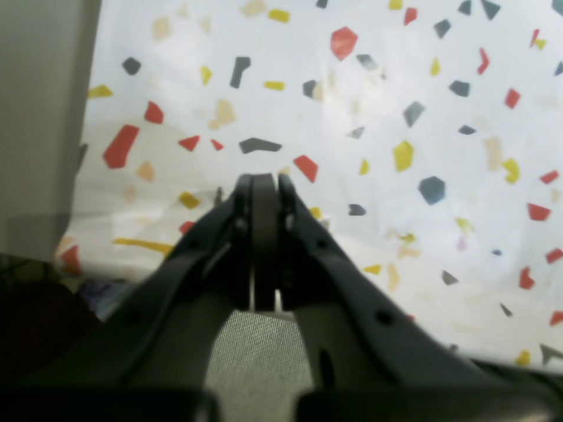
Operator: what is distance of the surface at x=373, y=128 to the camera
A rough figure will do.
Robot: Roughly 158 mm
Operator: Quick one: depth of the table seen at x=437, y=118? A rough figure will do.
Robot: Roughly 161 mm
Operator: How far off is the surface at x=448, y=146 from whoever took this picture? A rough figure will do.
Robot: Roughly 164 mm
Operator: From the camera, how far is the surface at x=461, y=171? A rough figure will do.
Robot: Roughly 166 mm
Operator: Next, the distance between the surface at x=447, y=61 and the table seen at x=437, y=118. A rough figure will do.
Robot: Roughly 26 mm
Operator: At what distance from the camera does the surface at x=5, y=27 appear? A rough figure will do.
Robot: Roughly 134 mm
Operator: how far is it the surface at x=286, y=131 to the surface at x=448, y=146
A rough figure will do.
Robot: Roughly 81 mm
